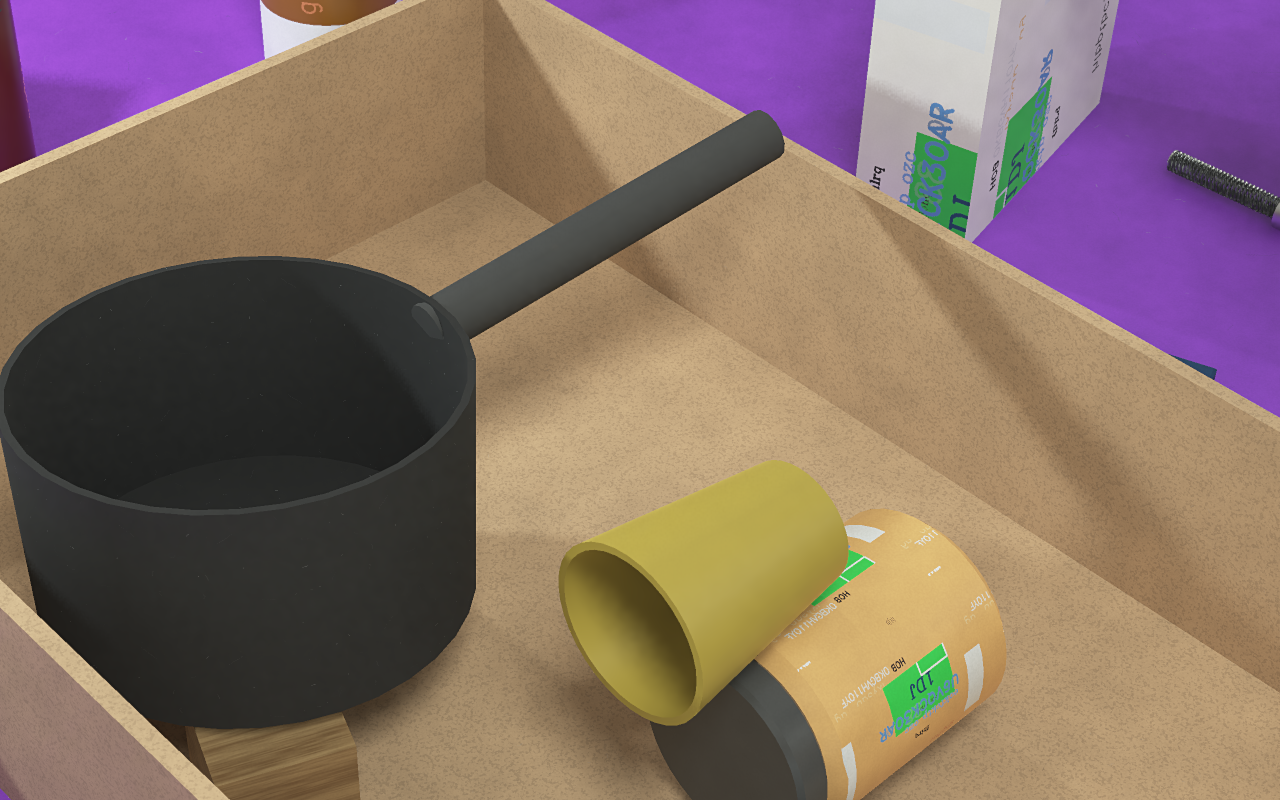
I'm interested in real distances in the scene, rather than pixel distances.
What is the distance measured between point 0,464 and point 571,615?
32.2cm

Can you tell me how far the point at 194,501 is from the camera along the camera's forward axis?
0.890 m

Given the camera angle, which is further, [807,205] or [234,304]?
[807,205]

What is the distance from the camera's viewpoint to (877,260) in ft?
3.103

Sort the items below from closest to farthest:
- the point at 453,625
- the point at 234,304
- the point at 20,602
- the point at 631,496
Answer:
the point at 20,602 → the point at 453,625 → the point at 234,304 → the point at 631,496

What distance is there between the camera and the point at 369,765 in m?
0.840

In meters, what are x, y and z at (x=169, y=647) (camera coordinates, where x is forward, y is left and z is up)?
(0.765, 0.161, -0.085)

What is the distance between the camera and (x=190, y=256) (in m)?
1.017

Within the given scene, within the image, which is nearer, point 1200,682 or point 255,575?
point 255,575

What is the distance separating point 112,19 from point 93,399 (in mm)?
453

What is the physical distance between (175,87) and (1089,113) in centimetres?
49.2

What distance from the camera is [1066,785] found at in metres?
0.843

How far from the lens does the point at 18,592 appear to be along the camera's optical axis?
904 mm

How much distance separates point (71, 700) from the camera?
72.3 cm

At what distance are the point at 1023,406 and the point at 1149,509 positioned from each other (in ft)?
0.220

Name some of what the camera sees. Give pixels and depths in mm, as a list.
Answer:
- bolt [1225,185]: 1140 mm
- jar [851,675]: 778 mm

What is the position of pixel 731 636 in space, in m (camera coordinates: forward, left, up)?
(0.728, -0.030, -0.077)

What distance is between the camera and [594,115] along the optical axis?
1.047m
